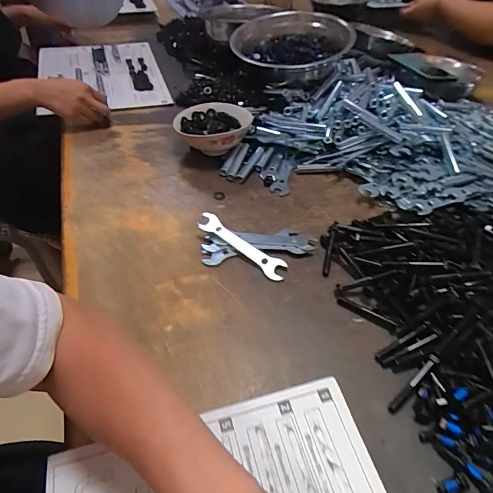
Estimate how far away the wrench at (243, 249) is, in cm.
55.5
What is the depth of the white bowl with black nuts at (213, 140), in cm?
72.0
